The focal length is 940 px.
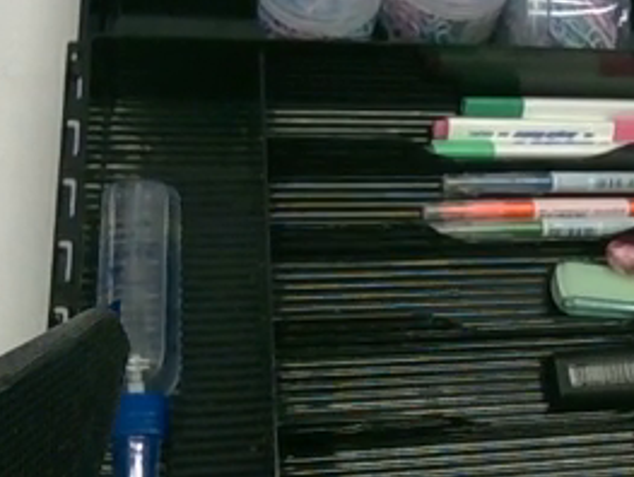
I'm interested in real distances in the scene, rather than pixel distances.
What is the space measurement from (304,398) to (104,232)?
106 millimetres

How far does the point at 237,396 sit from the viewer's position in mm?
392

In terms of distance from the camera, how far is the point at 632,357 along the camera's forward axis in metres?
0.40

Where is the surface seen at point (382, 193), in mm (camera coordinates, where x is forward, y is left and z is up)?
(439, -31, 21)

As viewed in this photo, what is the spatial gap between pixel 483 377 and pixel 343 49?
161mm

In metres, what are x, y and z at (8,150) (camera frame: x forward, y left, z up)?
(0.440, 0.136, 0.040)

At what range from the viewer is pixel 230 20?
0.48m

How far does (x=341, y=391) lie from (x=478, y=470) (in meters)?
0.07

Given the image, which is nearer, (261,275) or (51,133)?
(261,275)

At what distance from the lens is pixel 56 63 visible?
46.2 centimetres

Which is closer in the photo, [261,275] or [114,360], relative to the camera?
[114,360]

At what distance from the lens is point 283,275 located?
1.374 feet

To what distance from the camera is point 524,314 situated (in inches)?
16.49

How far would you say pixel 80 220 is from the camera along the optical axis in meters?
0.38

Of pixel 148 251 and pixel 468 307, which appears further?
pixel 468 307

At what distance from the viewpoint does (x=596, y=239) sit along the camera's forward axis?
437 mm

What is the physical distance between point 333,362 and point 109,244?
0.10m

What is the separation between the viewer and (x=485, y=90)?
457 mm

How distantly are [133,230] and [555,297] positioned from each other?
18.5cm

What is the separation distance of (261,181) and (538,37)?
14.9cm

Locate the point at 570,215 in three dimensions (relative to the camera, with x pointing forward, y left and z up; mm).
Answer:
(434, -120, 11)

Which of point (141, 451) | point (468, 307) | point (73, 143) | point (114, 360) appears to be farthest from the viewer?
point (468, 307)

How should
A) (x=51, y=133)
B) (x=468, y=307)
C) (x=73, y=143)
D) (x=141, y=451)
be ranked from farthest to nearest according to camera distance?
(x=51, y=133)
(x=468, y=307)
(x=73, y=143)
(x=141, y=451)
